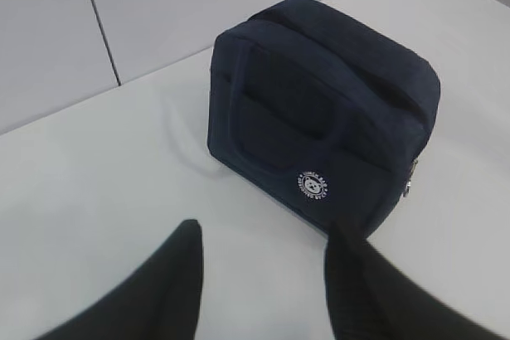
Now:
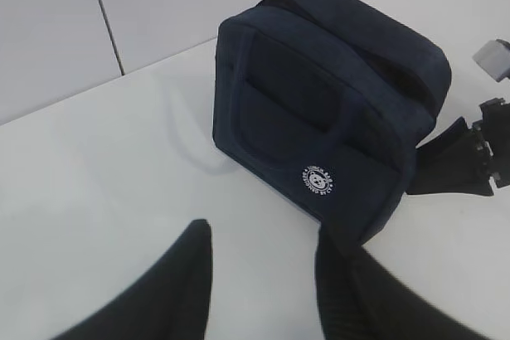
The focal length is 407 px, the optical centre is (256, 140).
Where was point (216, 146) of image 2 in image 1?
[211, 154]
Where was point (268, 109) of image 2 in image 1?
[264, 118]
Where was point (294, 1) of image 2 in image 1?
[286, 16]
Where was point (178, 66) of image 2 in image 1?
[173, 76]
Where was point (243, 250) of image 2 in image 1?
[241, 255]
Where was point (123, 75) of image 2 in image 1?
[119, 85]
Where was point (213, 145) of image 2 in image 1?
[208, 154]
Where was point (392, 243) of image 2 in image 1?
[384, 245]
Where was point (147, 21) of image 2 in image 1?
[142, 33]
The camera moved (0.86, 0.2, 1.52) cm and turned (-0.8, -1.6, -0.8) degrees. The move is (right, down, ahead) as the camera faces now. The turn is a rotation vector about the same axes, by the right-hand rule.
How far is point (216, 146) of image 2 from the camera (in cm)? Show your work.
Match in image 1: (211, 154)
Lens distortion: small
Corrected for the turn = (211, 154) rotated by (0.8, 1.6, 0.8) degrees = (222, 148)
Parallax in x = 222 − 216 = 6 px, too small to triangulate
Estimated depth ≈ 51.5 cm
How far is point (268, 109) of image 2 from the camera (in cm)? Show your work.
Match in image 1: (264, 118)
Lens distortion: small
Corrected for the turn = (264, 118) rotated by (0.8, 1.6, 0.8) degrees = (276, 112)
Parallax in x = 276 − 268 = 8 px, too small to triangulate
Estimated depth ≈ 39.3 cm
